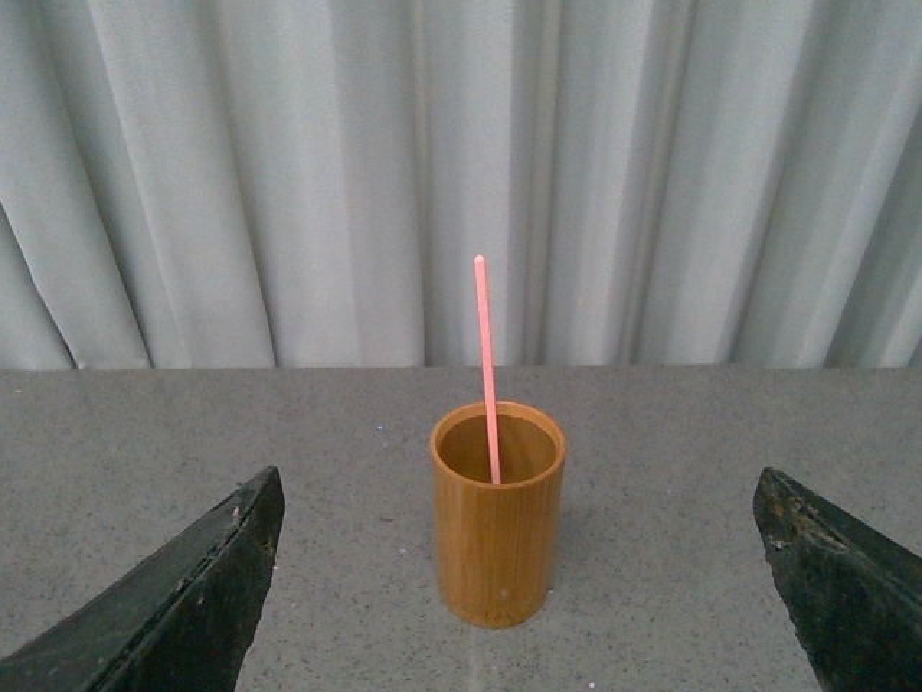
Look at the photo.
Along where the gripper points, the separation between its tips and the round wooden holder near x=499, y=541 is 6.4 in.
The approach depth from the fingertips to the single pink chopstick is about 9.7 in.
In the gripper's own frame, the round wooden holder's up/down displacement from the approach line is 7.8 in down.
